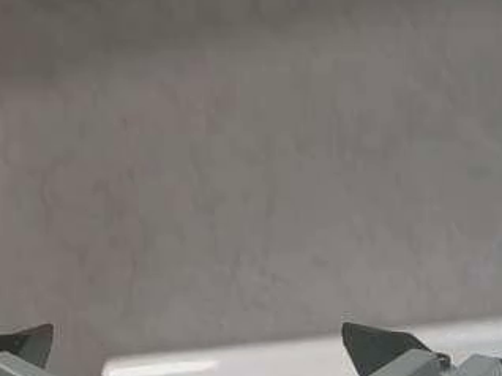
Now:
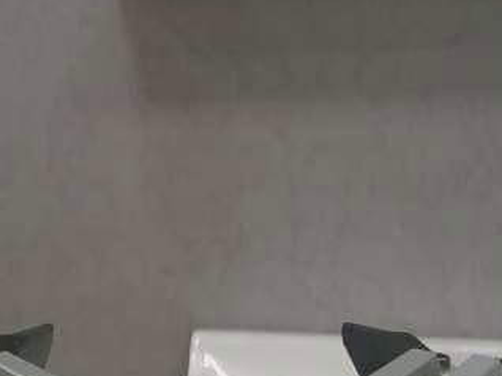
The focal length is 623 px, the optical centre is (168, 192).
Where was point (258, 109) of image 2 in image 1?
[137, 66]
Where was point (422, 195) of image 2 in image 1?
[367, 146]
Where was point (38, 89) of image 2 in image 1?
out of view
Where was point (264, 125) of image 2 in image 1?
[149, 85]
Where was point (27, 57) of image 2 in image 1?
out of view
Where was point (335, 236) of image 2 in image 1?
[264, 215]
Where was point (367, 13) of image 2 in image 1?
out of view
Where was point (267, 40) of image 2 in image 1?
out of view
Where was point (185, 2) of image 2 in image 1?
out of view
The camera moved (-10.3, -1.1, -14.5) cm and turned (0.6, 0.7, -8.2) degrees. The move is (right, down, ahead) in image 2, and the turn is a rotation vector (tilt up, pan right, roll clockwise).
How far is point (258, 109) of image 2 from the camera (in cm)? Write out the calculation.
In image 1: (137, 66)
Lens distortion: small
Without the rotation = (137, 66) rotated by (-0.6, -0.7, 8.2) degrees = (147, 69)
Shift in x = 147 − 258 = -111 px
Pixels from centre = 147 − 168 = -21 px
Depth = (focal length × move right − pixels from centre × move ahead) ÷ shift = (623 × (-10.3) − (-21) × (-14.5)) ÷ (-111) = (-6416.9 − 304.5) ÷ (-111) = -6721.4 ÷ (-111) = 60.6 cm
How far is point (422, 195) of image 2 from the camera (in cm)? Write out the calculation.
In image 1: (367, 146)
Lens distortion: small
Without the rotation = (367, 146) rotated by (-0.6, -0.7, 8.2) degrees = (363, 181)
Shift in x = 363 − 422 = -59 px
Pixels from centre = 363 − 168 = 195 px
Depth = (focal length × move right − pixels from centre × move ahead) ÷ shift = (623 × (-10.3) − 195 × (-14.5)) ÷ (-59) = (-6416.9 − (-2827.5)) ÷ (-59) = -3589.4 ÷ (-59) = 60.8 cm
